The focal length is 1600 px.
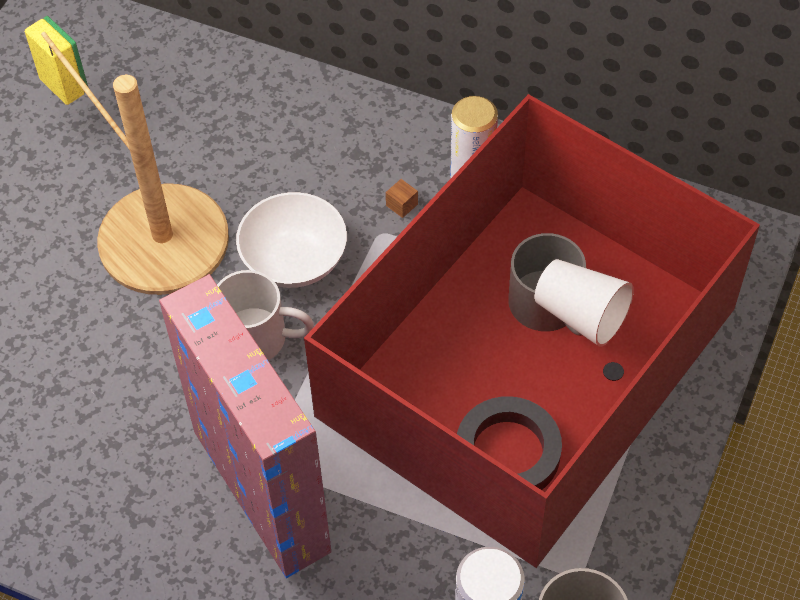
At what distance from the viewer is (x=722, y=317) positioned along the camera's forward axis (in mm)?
1810

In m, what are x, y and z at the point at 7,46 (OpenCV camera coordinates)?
(-0.510, -0.329, 2.080)

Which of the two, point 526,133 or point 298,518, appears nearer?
point 298,518

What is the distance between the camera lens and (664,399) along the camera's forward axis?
177.9 centimetres

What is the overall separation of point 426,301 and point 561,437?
23.1 centimetres

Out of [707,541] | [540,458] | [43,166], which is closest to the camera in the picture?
[540,458]

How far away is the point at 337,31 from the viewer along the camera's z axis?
2.180m

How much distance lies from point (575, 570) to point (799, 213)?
2.405 feet

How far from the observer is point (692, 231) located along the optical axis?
70.14 inches

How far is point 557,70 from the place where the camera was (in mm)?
2059

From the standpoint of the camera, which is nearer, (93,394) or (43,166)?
(93,394)

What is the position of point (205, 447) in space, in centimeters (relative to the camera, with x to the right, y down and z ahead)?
(-21.2, 16.1, 174.9)

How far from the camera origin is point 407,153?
6.483 feet

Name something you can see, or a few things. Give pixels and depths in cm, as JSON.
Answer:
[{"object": "box", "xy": [249, 425], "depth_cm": 146.5}, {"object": "bowl", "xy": [292, 239], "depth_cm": 190.5}]

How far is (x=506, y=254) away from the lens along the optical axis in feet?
6.196

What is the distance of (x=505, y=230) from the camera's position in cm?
190.7

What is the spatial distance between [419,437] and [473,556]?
5.53 inches

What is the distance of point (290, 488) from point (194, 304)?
0.199 meters
